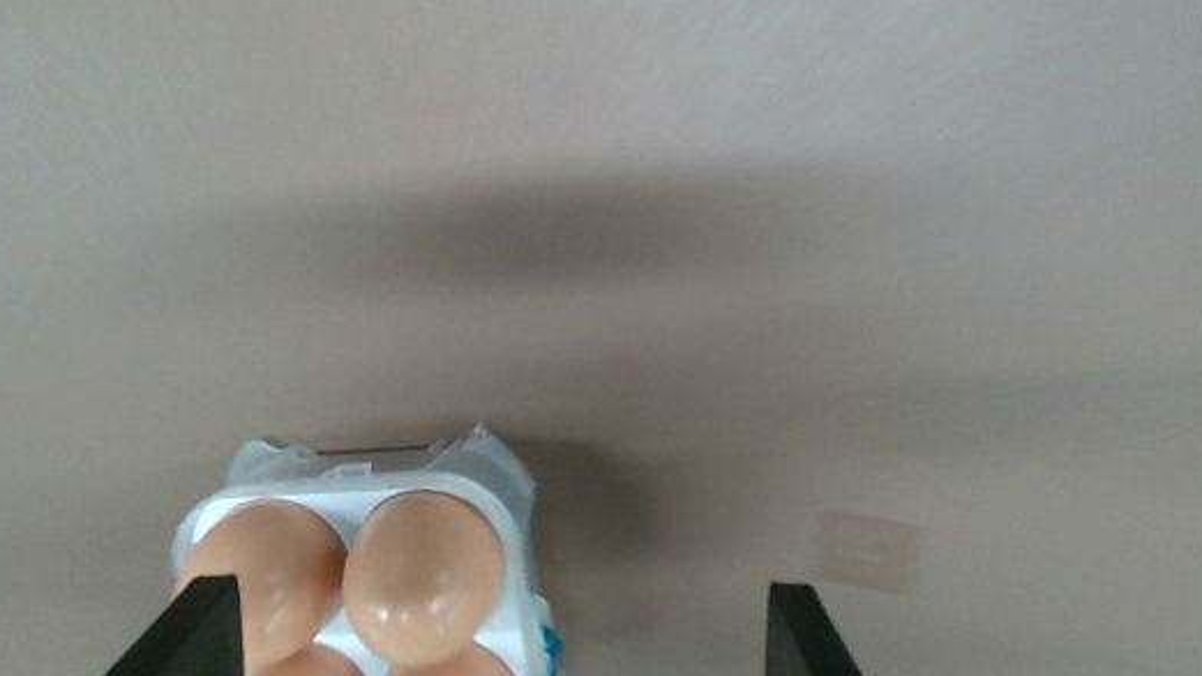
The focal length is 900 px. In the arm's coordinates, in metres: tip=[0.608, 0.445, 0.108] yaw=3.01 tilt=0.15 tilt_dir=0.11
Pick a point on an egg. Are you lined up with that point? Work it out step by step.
Egg: at (423, 571)
Spot straight below the gripper: (584, 416)
Offset right in the image ≈ -0.037 m
Offset up in the image ≈ -0.028 m
Image right, in the arm's axes = (cos(yaw), sin(yaw)) = (cos(3.01), sin(3.01)) = (-0.991, 0.131)
Image up, in the arm's axes = (-sin(yaw), cos(yaw)) = (-0.131, -0.991)
Move = offset right × image right + offset up × image up = -0.037 × (-0.991, 0.131) + (-0.028) × (-0.131, -0.991) = (0.040, 0.023) m
Target = tip + move = (0.608, 0.445) + (0.040, 0.023) = (0.648, 0.468) m
Distance to move = √(0.040² + 0.023²) = 0.046 m
Lined up (within 0.02 m)? 0.046 ≥ 0.02, so no
